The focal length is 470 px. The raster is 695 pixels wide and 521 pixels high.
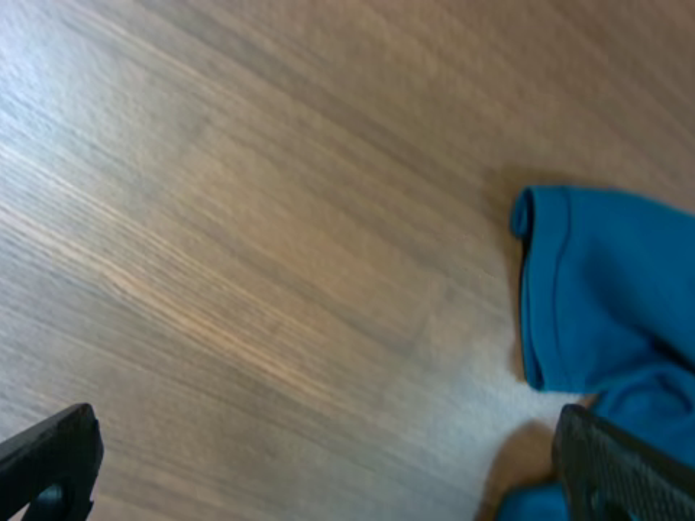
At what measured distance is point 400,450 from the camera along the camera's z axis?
278 mm

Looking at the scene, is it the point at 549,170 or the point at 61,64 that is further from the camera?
the point at 549,170

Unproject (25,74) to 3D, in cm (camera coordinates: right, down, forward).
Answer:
(-15.0, -8.7, 21.1)

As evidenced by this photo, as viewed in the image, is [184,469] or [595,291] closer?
[184,469]

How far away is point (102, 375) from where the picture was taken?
0.227m

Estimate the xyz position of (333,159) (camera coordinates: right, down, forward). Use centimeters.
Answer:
(-0.8, -5.5, 25.8)

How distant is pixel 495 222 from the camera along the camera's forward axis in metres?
0.290

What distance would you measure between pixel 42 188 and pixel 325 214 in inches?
5.45

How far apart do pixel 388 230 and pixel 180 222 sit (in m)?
0.113

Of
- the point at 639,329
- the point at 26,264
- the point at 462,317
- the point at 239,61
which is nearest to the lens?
the point at 26,264

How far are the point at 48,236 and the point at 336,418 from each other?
176mm

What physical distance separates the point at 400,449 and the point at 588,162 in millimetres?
217

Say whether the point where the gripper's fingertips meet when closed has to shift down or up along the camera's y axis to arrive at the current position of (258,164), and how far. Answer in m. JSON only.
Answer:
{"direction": "up", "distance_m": 0.084}

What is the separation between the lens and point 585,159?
0.309 meters

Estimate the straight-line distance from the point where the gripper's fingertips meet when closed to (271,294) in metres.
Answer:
0.160

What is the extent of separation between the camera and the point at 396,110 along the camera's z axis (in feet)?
0.877

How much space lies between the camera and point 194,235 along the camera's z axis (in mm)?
237

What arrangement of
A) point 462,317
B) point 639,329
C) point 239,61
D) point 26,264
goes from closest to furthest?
1. point 26,264
2. point 239,61
3. point 462,317
4. point 639,329

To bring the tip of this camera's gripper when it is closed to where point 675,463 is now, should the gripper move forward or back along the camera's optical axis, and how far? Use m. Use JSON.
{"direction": "back", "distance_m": 0.026}

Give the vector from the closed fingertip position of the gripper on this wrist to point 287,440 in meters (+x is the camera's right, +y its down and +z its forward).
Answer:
(-0.029, 0.065, 0.162)

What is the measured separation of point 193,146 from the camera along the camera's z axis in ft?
0.772

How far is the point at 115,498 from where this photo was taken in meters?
0.231

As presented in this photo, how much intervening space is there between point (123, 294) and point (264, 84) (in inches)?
5.08

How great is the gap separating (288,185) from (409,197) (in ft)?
0.230

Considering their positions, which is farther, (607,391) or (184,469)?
(607,391)

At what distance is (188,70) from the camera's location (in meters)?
0.233

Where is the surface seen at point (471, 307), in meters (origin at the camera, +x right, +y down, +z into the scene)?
(0.075, 0.029, 0.288)
